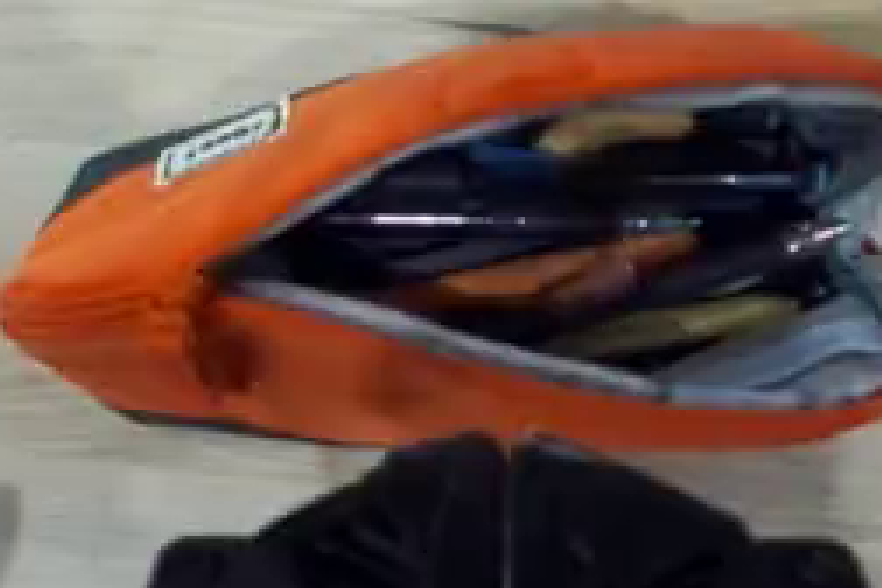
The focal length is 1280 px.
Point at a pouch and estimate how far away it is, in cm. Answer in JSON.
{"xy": [159, 302], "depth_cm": 27.2}
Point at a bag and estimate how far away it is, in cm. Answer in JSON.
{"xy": [260, 285], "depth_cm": 27.8}
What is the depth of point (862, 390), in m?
0.293
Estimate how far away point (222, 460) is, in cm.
37.8
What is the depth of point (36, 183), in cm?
36.7
